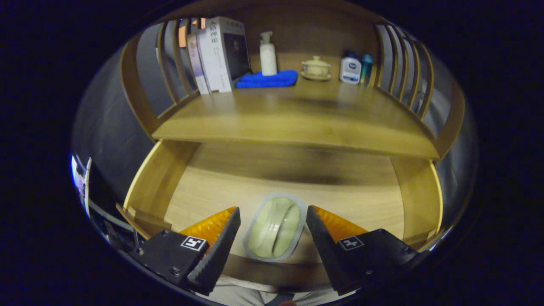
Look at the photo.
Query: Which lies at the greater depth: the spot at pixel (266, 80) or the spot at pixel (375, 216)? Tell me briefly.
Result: I'd go with the spot at pixel (266, 80).
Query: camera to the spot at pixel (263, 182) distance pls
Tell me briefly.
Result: Roughly 238 mm from the viewpoint.
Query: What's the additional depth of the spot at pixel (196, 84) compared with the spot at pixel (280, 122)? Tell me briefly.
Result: About 105 mm further away.
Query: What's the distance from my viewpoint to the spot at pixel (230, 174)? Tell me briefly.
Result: About 254 mm.
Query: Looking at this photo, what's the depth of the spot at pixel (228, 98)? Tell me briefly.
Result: Looks like 247 mm.
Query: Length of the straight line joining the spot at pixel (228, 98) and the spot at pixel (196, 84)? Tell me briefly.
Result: Somewhere around 148 mm.
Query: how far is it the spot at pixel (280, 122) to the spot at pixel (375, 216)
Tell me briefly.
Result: Somewhere around 241 mm.
